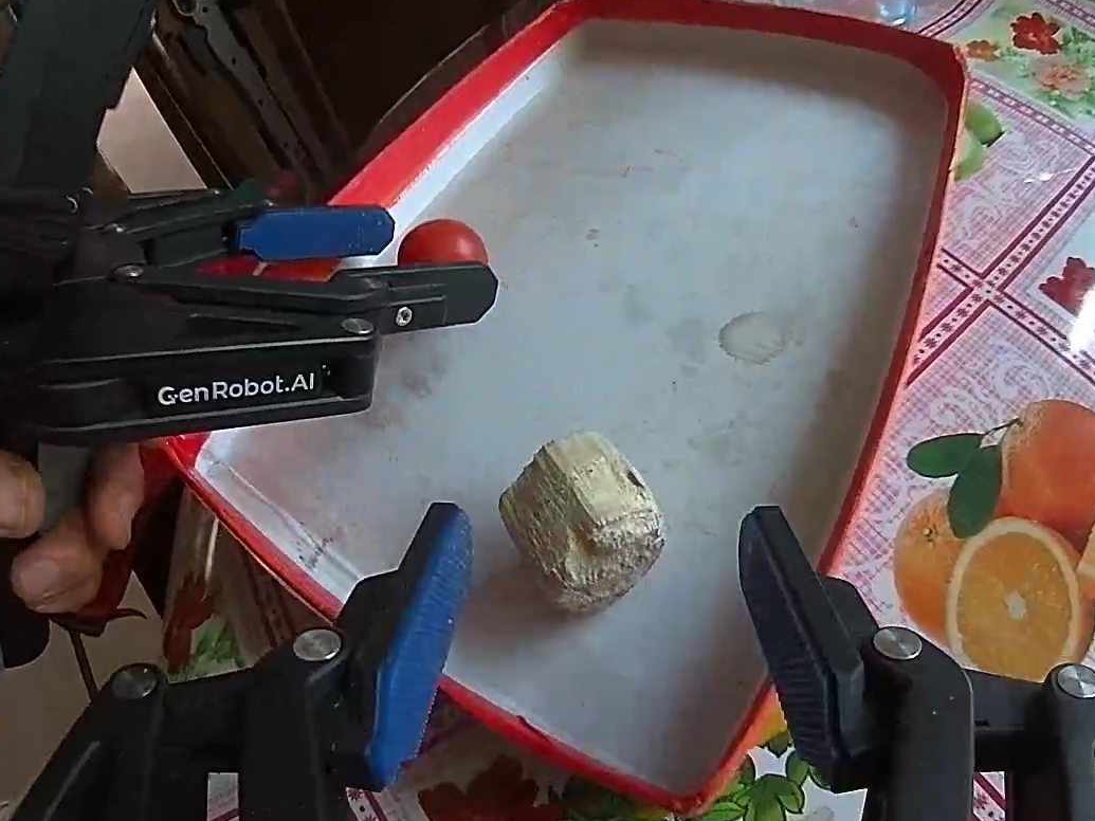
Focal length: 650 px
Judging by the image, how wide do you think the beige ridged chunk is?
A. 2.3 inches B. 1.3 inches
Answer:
B.
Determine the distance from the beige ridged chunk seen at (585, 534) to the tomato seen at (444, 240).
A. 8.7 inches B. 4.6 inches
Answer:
B.
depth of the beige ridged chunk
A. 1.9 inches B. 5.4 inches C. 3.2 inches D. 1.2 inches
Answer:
B.
